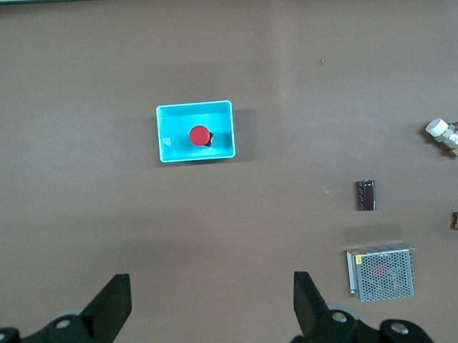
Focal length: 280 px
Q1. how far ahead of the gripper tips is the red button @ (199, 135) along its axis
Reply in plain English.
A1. It's 36.2 centimetres.

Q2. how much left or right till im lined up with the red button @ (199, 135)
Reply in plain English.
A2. That's 5.0 centimetres to the left.

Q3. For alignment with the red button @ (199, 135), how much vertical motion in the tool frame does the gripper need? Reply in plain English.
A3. Around 10.4 centimetres up, I think.

